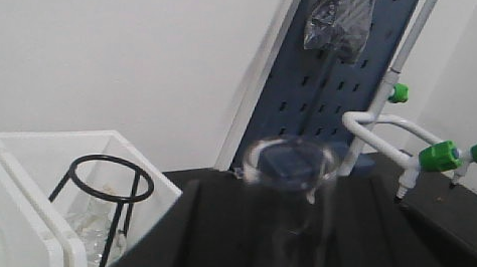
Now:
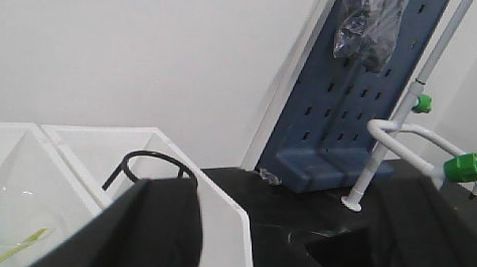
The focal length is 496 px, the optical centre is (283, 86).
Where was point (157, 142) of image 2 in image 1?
[115, 145]
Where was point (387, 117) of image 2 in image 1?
[366, 109]
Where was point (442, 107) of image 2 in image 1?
[424, 96]
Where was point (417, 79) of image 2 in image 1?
[392, 68]
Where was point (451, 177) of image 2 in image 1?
[426, 167]
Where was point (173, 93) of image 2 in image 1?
[136, 94]
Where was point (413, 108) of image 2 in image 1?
[389, 99]
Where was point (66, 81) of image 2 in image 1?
[14, 85]
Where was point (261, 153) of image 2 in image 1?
[235, 152]
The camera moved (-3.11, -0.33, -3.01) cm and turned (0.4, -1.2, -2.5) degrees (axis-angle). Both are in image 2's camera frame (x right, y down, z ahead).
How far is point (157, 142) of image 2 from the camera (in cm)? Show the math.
In image 1: (115, 145)
Lens distortion: small
Without the rotation = (115, 145) rotated by (-0.4, 1.2, 2.5) degrees = (124, 141)
Disparity in x = 124 - 157 = -33 px
Pixels from centre = 124 - 283 = -159 px
Depth = (focal length × move right - pixels from centre × move ahead) / disparity = (496 × (-3.11) - (-159) × (-3.01)) / (-33) = (-1542.56 - 478.59) / (-33) = -2021.15 / (-33) = 61.2 cm
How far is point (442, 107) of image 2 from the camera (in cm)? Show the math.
In image 1: (424, 96)
Lens distortion: small
Without the rotation = (424, 96) rotated by (-0.4, 1.2, 2.5) degrees = (435, 106)
Disparity in x = 435 - 442 = -7 px, too small to triangulate
Estimated depth ≈ 142.7 cm
